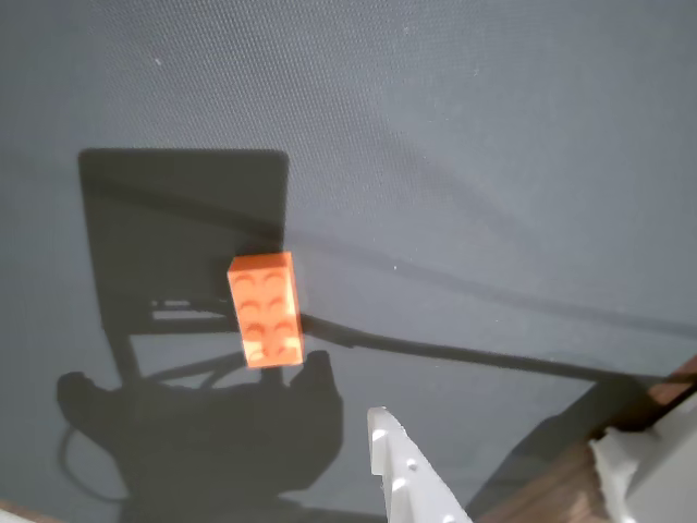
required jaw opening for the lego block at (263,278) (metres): 0.018
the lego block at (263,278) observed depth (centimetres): 10.5
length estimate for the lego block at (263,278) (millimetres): 33
